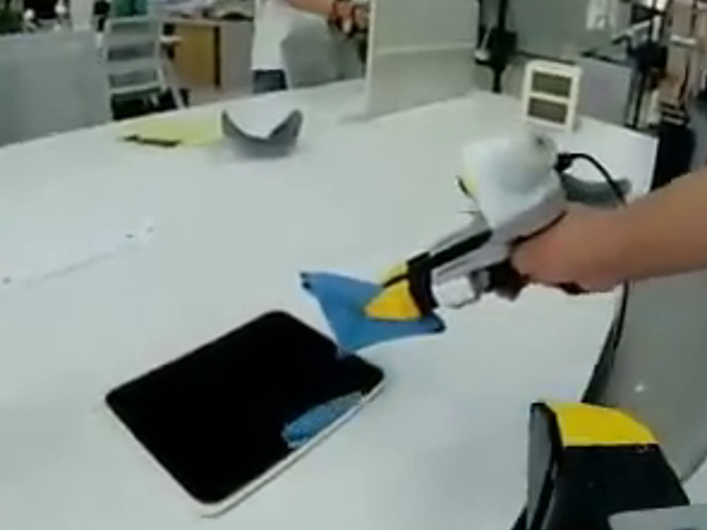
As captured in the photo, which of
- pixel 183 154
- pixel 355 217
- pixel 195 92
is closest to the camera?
pixel 355 217

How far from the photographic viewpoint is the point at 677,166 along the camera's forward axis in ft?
9.907

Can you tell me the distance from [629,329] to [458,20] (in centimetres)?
142.7

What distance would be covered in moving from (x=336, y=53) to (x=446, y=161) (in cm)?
99.6

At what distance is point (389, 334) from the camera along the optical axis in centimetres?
43.9

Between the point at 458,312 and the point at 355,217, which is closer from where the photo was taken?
the point at 458,312

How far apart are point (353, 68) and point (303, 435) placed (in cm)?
184.3

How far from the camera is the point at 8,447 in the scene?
34.2 cm

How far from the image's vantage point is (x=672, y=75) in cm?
439.4

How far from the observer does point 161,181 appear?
0.872 m

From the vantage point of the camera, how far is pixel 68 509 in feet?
1.027

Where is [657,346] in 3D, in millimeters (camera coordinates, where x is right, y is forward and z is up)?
(335, 478, -99)

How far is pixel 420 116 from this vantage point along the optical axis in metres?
1.503

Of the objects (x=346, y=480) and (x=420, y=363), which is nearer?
(x=346, y=480)

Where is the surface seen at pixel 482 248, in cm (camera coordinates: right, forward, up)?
(10.0, 38.2, 1.0)

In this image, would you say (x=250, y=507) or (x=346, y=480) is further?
(x=346, y=480)

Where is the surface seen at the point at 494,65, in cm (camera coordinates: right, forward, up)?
(76.2, 239.9, 97.2)

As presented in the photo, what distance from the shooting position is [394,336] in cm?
44.0

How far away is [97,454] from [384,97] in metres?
1.267

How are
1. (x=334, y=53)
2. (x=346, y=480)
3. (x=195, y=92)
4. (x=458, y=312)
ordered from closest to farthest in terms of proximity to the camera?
(x=346, y=480), (x=458, y=312), (x=334, y=53), (x=195, y=92)

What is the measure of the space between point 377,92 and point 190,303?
99.6 cm

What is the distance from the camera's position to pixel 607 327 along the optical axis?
24.35 inches

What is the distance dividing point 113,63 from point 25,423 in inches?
120.30
